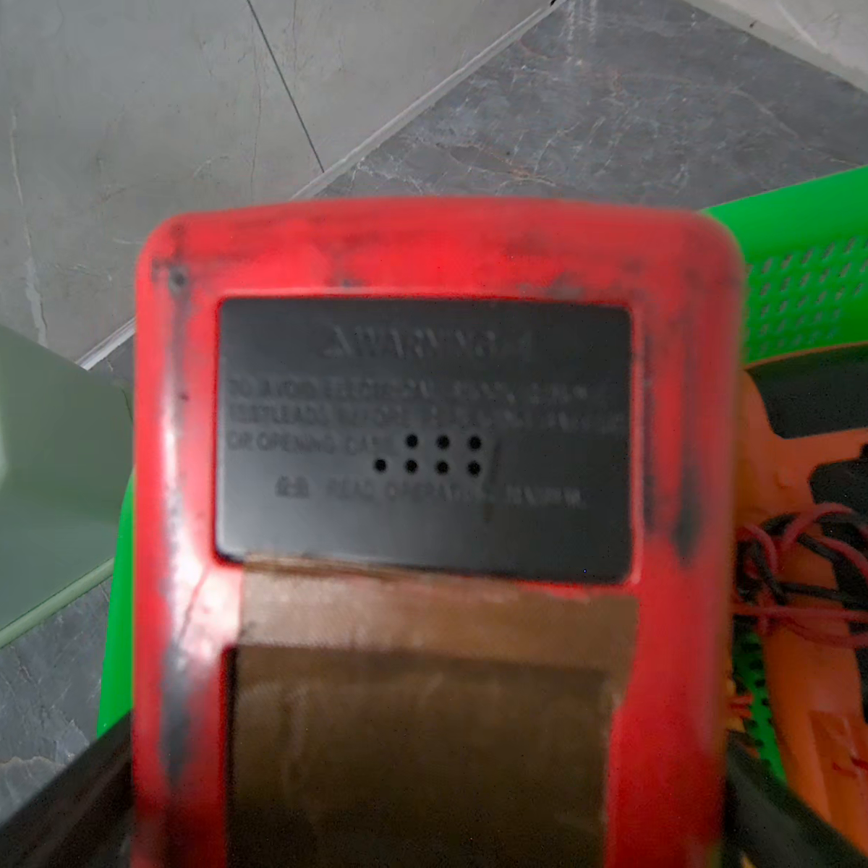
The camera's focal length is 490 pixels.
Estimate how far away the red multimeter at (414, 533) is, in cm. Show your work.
Actual span ≈ 7.4 cm
Edges: (135, 531), (730, 536)
Apparent span = √((730 - 135)² + (536 - 531)²) = 595 px
Distance = focal length × actual span / apparent span = 490 × 7.4 / 595 = 6.1 cm
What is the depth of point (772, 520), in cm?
17.6
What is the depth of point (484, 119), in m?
0.36
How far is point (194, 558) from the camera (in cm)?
6.0
